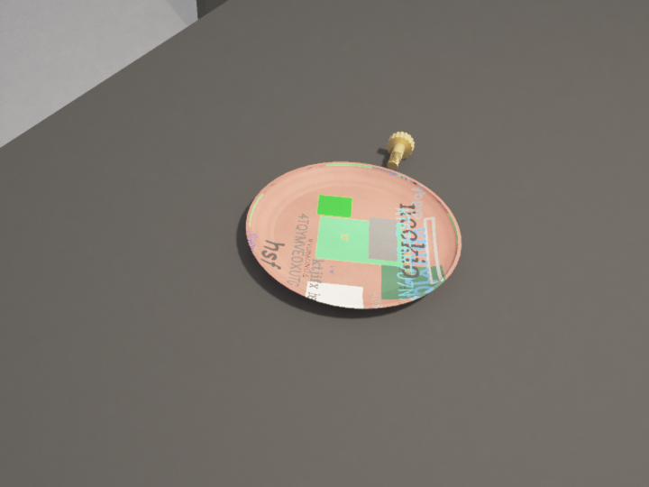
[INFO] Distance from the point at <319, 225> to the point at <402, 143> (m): 0.100
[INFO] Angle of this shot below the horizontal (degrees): 44
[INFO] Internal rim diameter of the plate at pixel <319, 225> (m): 0.128
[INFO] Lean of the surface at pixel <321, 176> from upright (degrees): 64
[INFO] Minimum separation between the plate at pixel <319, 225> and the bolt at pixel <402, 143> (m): 0.006
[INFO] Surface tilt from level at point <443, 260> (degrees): 25
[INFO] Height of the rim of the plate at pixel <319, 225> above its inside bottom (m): 0.008
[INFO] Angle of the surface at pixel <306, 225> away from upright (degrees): 90
